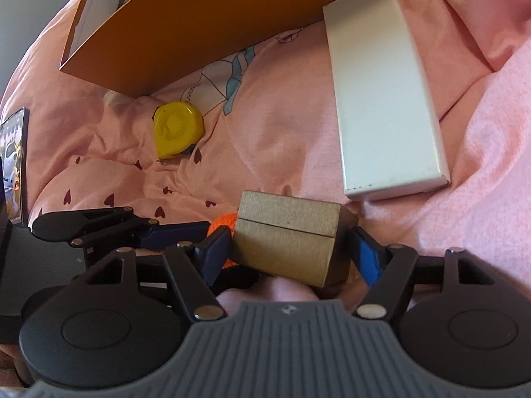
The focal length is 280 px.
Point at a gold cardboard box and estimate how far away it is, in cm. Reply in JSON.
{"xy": [292, 243], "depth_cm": 12.2}
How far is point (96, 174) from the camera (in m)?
0.220
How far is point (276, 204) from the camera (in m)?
0.132
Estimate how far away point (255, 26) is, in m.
0.210
